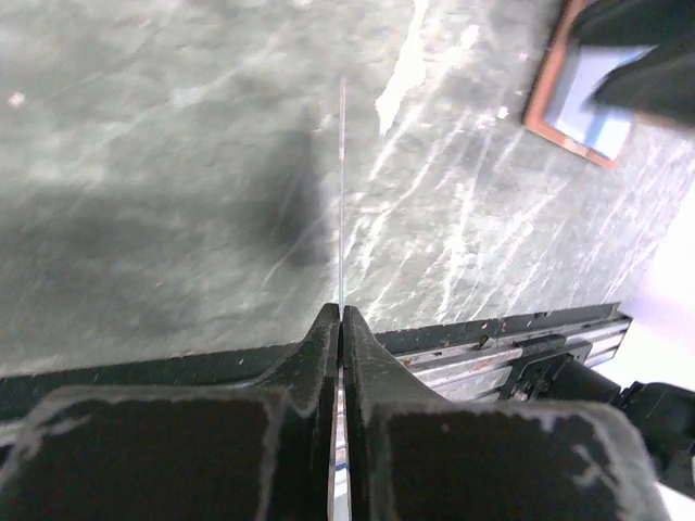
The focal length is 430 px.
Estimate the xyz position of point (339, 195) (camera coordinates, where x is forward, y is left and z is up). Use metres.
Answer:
(0.182, 0.003, 0.029)

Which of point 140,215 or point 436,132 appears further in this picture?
point 436,132

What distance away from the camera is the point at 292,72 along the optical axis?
0.479 ft

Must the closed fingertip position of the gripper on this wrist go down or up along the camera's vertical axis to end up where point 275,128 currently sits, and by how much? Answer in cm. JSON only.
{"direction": "up", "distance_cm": 6.7}

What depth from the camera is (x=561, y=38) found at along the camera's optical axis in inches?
9.12

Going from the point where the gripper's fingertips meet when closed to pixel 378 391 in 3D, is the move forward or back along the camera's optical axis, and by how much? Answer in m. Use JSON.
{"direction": "back", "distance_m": 0.072}

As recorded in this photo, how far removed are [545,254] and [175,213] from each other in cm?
30.0

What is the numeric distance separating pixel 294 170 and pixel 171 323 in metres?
0.073

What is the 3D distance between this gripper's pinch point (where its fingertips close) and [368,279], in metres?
0.069

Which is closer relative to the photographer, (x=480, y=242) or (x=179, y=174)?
(x=179, y=174)

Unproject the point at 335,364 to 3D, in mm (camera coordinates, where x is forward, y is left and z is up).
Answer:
(95, 3, -22)

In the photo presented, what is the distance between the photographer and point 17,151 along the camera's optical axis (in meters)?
0.108

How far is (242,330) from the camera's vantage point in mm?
178

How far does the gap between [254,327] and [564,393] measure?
0.382 meters

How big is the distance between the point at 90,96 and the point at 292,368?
0.091 m

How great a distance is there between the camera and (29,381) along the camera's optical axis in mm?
144

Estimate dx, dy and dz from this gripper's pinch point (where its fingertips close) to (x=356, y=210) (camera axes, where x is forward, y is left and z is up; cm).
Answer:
(4.3, -0.3, 4.3)

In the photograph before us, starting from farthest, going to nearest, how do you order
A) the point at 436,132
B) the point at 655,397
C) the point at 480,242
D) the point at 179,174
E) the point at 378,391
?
the point at 655,397 → the point at 480,242 → the point at 436,132 → the point at 179,174 → the point at 378,391

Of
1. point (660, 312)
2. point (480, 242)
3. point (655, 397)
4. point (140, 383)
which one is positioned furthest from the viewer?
point (660, 312)

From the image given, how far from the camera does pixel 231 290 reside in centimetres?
16.7

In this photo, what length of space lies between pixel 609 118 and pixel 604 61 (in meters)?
0.044

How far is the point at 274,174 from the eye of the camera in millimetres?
158

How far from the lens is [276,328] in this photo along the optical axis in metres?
0.190

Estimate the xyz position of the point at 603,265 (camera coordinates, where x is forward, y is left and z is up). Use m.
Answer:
(0.459, -0.279, -0.002)

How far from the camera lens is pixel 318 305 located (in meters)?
0.201

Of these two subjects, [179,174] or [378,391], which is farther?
[179,174]

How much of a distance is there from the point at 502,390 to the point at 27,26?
419 millimetres
